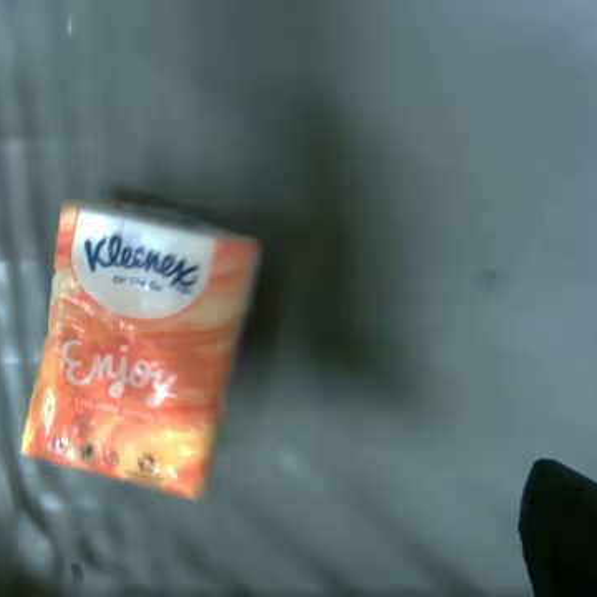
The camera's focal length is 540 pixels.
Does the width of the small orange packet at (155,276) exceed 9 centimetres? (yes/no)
No
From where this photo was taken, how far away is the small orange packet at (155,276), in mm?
About 131 millimetres.
